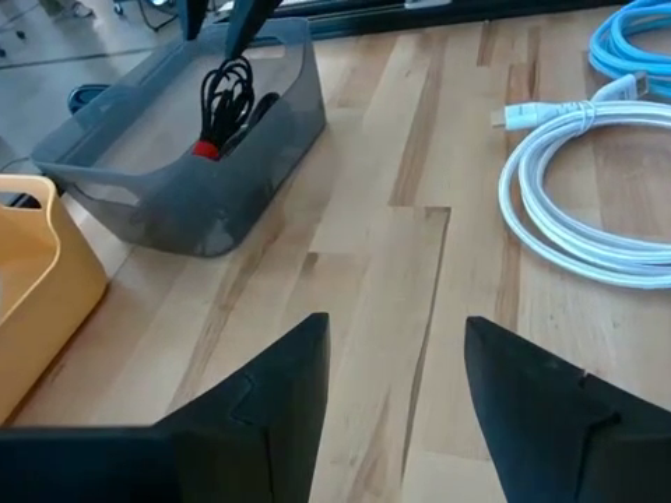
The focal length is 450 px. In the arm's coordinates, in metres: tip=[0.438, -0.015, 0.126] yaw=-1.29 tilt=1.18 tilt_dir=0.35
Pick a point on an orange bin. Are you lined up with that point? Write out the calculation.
Orange bin: pixel (31, 242)
Going straight down, the gripper lands: below the picture
Offset right in the picture ≈ -0.274 m
Offset up in the picture ≈ 0.186 m
Picture right, in the arm's axes = (cos(yaw), sin(yaw)) = (cos(-1.29), sin(-1.29)) = (0.277, -0.961)
Picture up, in the arm's axes = (-sin(yaw), cos(yaw)) = (0.961, 0.277)
Move = offset right × picture right + offset up × picture up = -0.274 × (0.277, -0.961) + 0.186 × (0.961, 0.277) = (0.103, 0.315) m
New position = tip + move = (0.438, -0.015) + (0.103, 0.315) = (0.541, 0.300) m
Length of the move = √(0.103² + 0.315²) = 0.331 m
Lined up (within 0.02 m)? 0.331 ≥ 0.02, so no
